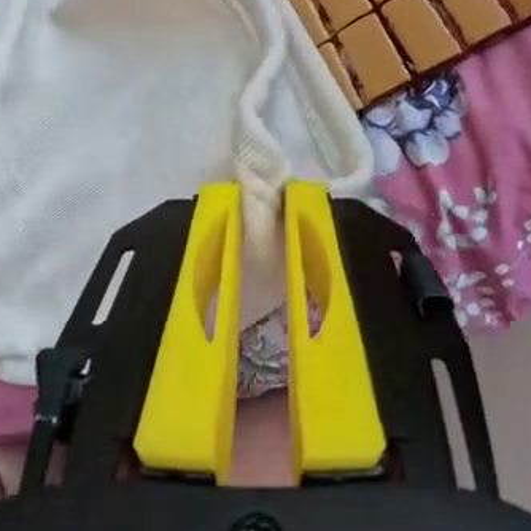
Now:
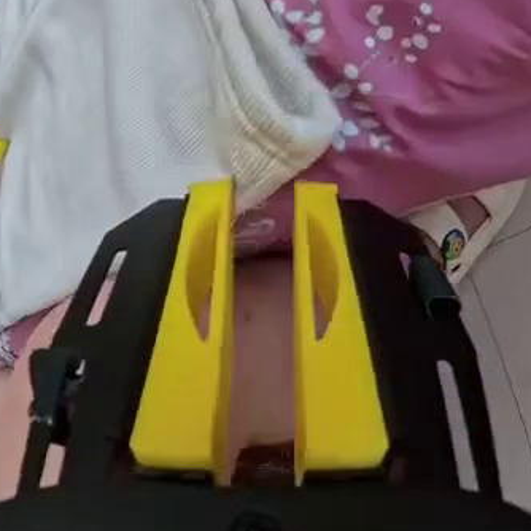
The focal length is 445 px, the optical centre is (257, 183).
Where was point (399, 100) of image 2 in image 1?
[523, 289]
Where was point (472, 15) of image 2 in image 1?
out of view
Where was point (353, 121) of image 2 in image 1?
[479, 304]
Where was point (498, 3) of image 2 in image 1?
out of view
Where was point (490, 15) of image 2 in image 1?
out of view
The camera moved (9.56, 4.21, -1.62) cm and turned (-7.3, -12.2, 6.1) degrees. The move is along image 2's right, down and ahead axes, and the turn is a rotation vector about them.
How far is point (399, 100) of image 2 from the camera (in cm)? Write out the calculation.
In image 1: (523, 289)
Lens distortion: too large to triangulate
Depth ≈ 15.4 cm
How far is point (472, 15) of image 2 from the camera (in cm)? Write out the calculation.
In image 1: out of view, so can't triangulate
Depth ≈ 12.8 cm
